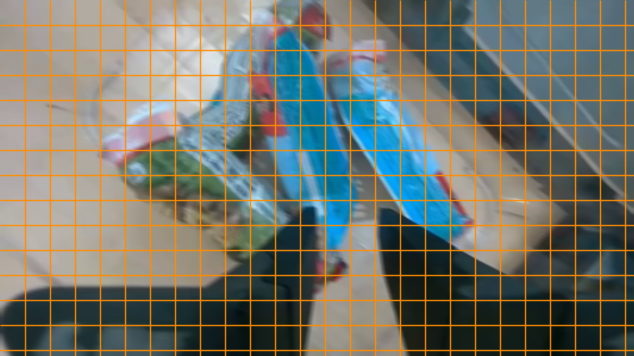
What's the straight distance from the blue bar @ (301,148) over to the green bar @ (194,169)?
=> 4.9 cm.
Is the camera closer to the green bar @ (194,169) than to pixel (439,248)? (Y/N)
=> N.
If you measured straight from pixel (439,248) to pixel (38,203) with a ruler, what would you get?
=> 21.2 cm.
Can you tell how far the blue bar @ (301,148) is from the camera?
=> 15.0 cm.
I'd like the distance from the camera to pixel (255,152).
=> 16.4 cm.
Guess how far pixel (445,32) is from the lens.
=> 17.1 cm.
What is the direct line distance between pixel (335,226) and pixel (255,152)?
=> 5.6 cm.
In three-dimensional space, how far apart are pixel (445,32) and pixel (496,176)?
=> 9.3 cm.
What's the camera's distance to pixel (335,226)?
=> 16.3 cm.
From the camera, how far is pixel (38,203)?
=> 17.8 cm.
